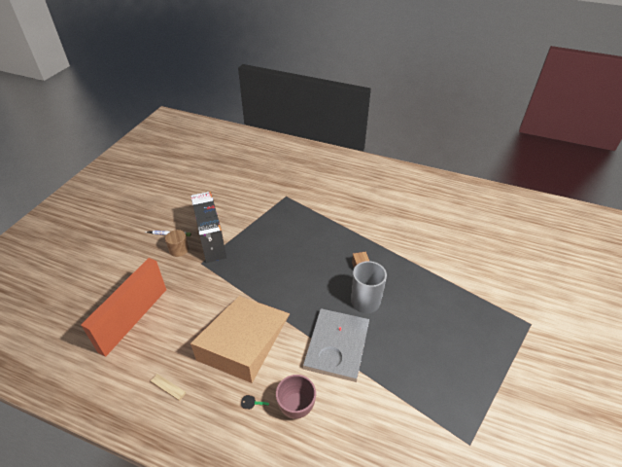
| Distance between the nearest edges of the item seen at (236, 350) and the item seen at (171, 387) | 5.8 cm |
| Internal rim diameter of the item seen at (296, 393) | 6.1 cm |
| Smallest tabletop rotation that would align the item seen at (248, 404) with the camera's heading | 84° |
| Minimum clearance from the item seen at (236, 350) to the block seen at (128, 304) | 15.1 cm |
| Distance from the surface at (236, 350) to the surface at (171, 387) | 13.3 cm |
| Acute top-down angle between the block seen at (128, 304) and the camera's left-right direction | 64° |
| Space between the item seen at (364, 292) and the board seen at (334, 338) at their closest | 2.1 cm |
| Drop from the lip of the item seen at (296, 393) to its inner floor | 4.5 cm |
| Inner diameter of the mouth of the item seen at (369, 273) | 5.9 cm |
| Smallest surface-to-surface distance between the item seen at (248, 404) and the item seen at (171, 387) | 10.1 cm |
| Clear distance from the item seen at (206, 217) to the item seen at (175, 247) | 3.1 cm |
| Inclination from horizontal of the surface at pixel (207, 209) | 0° |
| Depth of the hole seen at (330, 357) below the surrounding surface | 0.8 cm |
